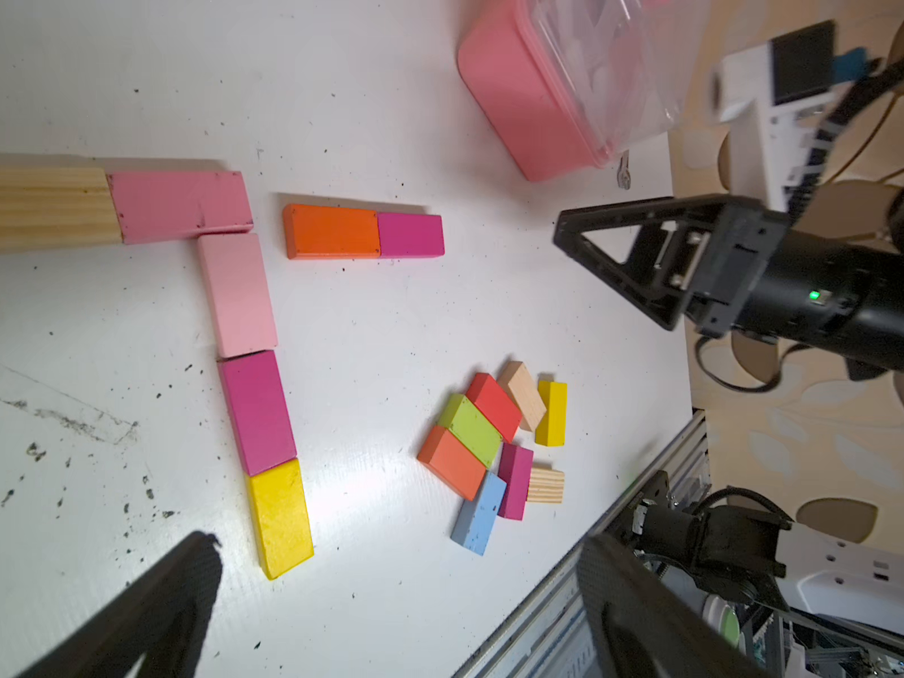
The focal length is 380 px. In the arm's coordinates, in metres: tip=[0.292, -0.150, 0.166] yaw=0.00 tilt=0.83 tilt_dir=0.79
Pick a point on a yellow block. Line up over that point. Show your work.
Yellow block: pixel (277, 495)
Spot straight below the gripper: (245, 455)
Offset right in the image ≈ 0.018 m
Offset up in the image ≈ -0.023 m
Image right, in the arm's axes = (cos(yaw), sin(yaw)) = (cos(0.00), sin(0.00)) = (1.000, 0.000)
Image up, in the arm's axes = (-sin(yaw), cos(yaw)) = (0.000, 1.000)
Move = offset right * image right + offset up * image up = 0.018 * (1.000, 0.000) + (-0.023) * (0.000, 1.000) = (0.018, -0.023) m
Target = tip + move = (0.292, -0.150) + (0.018, -0.023) = (0.310, -0.173) m
Distance to move = sqrt(0.018^2 + (-0.023)^2) = 0.029 m
Lined up before the move (within 0.02 m)? 0.029 >= 0.02, so no
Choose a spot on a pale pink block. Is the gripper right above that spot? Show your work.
Pale pink block: pixel (172, 205)
Spot straight below the gripper: (245, 455)
Offset right in the image ≈ -0.041 m
Offset up in the image ≈ 0.119 m
Image right, in the arm's axes = (cos(yaw), sin(yaw)) = (cos(0.00), sin(0.00)) = (1.000, 0.000)
Image up, in the arm's axes = (-sin(yaw), cos(yaw)) = (0.000, 1.000)
Move = offset right * image right + offset up * image up = -0.041 * (1.000, 0.000) + 0.119 * (0.000, 1.000) = (-0.041, 0.119) m
Target = tip + move = (0.292, -0.150) + (-0.041, 0.119) = (0.251, -0.031) m
Distance to move = sqrt((-0.041)^2 + 0.119^2) = 0.126 m
Lined up (within 0.02 m)? 0.126 >= 0.02, so no
